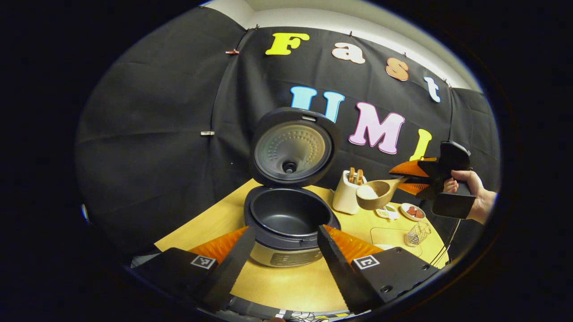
Is it the case that the surface at column 386, row 104 lies farther from the camera than the surface at column 255, row 149? Return a boolean.
Answer:
true
Next: the surface at column 186, row 122 or the surface at column 237, row 223, which is closer to the camera?
Answer:
surface at column 237, row 223
Tell me the distance from the camera to the surface at column 211, row 168. (Unit: centimeters) Number only.
Answer:
93.7
i need the depth for the surface at column 181, row 166
(Unit: centimeters) Number only.
Answer:
70.4
How far back from the lens is the surface at column 259, row 116? (Unit: centimeters) Number only.
Answer:
85.4
